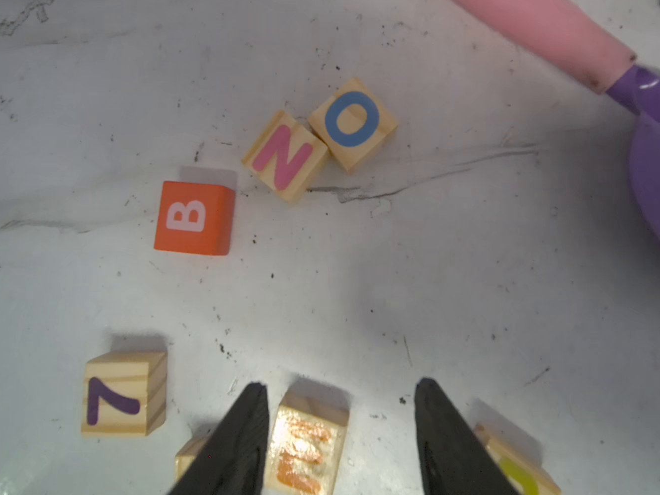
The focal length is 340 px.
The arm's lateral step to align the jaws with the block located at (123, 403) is 93 mm left.
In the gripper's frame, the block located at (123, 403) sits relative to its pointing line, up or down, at 45 mm down.
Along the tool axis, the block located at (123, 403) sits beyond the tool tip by 30 mm.
